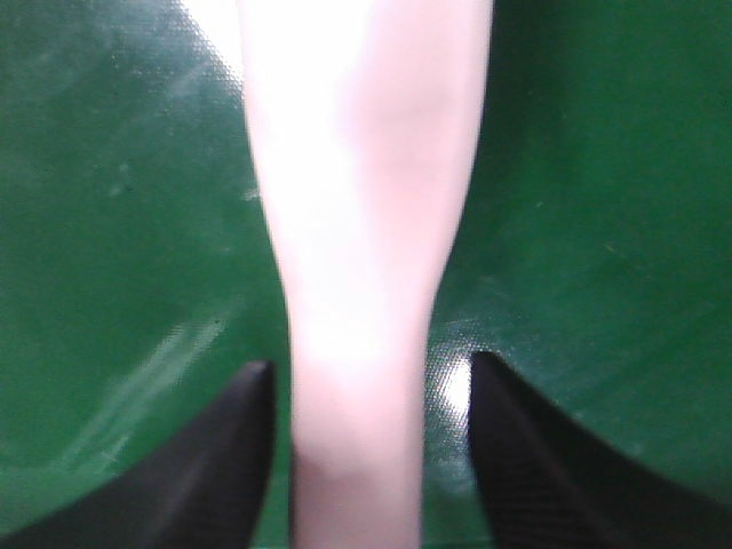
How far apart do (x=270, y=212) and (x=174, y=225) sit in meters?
0.07

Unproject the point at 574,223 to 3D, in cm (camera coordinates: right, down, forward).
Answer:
(5.8, -0.9, 16.0)

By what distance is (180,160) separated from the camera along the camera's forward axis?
0.523 feet

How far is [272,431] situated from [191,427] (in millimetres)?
33

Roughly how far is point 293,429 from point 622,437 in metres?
0.12

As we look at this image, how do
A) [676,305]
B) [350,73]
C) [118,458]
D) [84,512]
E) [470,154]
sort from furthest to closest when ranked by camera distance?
[118,458], [676,305], [470,154], [350,73], [84,512]

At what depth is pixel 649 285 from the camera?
6.50 inches

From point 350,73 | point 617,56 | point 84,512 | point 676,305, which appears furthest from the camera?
point 676,305

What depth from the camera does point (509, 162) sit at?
15.5 centimetres

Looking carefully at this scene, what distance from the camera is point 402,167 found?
0.315 feet

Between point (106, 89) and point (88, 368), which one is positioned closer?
point (106, 89)

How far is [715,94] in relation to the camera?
145mm

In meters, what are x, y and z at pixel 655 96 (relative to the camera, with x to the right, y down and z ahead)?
(0.074, -0.041, 0.146)

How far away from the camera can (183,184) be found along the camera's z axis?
16.2cm

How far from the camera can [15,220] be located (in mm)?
169

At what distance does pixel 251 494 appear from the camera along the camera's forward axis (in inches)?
3.99

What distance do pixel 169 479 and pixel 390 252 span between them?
0.154 ft

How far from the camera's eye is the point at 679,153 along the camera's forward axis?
0.496ft

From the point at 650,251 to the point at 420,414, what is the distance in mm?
92

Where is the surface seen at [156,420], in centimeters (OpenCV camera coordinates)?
(-7.2, 5.6, 19.3)

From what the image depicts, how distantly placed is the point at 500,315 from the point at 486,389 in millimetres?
70

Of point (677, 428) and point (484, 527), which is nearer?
point (677, 428)

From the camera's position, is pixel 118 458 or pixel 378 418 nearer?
pixel 378 418
